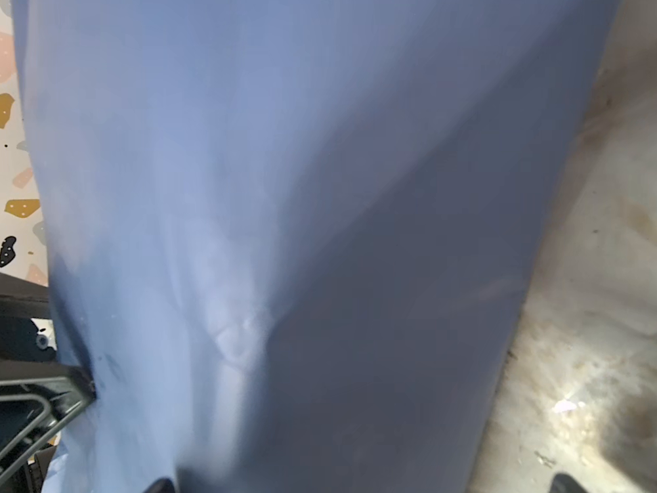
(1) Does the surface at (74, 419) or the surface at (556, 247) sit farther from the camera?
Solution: surface at (74, 419)
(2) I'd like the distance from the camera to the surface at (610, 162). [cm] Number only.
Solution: 8.9
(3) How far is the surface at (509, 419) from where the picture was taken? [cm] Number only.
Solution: 11.5
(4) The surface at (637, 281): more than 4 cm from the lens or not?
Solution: yes
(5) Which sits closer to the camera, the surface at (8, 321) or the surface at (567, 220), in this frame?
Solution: surface at (567, 220)
